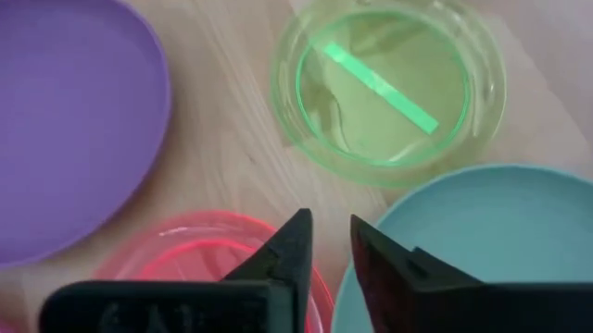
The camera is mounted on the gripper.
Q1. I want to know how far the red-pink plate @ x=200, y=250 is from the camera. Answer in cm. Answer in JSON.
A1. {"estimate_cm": 18.1}

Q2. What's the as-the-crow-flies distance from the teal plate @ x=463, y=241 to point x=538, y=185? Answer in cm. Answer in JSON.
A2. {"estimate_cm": 6.0}

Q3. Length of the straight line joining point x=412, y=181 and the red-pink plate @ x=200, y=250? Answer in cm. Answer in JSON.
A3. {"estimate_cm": 13.7}

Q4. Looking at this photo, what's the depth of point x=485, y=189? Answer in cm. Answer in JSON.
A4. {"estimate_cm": 18.5}

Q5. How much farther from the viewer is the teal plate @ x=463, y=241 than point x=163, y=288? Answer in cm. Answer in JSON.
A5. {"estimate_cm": 14.2}

